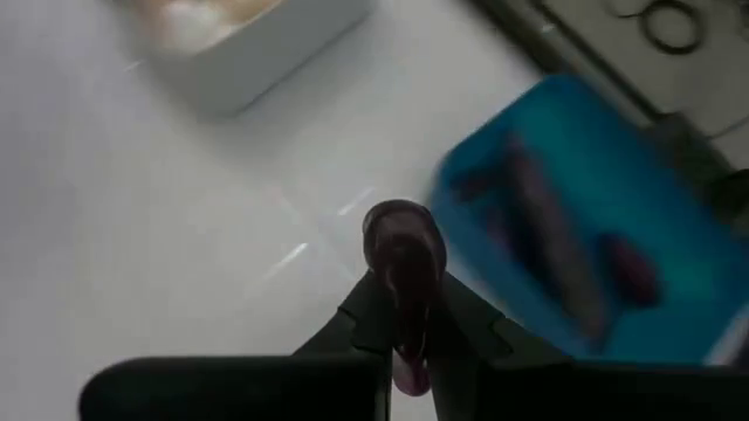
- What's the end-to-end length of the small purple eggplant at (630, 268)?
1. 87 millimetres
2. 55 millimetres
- 2
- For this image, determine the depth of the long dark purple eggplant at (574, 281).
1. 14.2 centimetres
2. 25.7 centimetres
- 2
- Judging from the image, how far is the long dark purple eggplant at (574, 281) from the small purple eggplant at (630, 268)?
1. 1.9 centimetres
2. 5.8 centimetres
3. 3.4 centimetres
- 2
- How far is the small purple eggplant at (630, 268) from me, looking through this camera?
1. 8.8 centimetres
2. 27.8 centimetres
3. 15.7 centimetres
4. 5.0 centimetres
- 2
